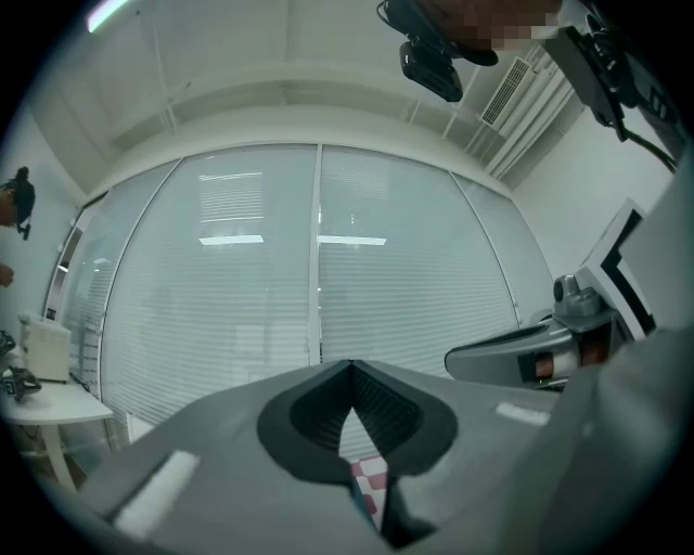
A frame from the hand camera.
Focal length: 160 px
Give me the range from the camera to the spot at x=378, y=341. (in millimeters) Approx. 507 millimeters
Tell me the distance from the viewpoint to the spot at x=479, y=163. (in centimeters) Approx. 147.7 centimeters
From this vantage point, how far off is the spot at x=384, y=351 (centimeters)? Approx. 49.8 centimeters
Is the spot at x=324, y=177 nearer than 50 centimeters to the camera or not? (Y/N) N
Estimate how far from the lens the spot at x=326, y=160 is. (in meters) Approx. 0.837 meters
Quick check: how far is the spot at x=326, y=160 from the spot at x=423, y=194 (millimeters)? Approx. 602 millimeters
